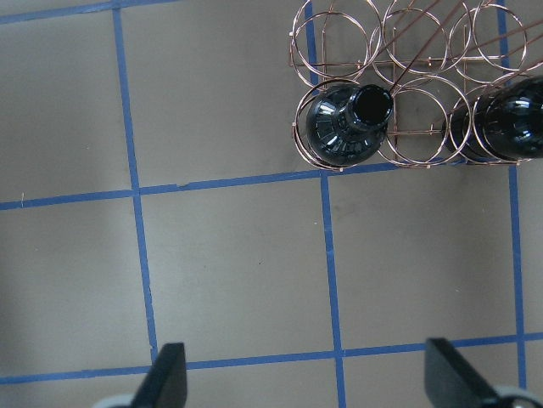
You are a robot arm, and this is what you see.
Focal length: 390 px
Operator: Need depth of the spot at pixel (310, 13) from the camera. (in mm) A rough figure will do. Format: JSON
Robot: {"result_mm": 486}
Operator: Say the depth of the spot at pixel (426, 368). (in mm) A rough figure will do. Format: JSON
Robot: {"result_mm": 144}
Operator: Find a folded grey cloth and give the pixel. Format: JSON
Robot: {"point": null}
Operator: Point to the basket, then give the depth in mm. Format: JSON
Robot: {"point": [407, 50], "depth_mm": 484}
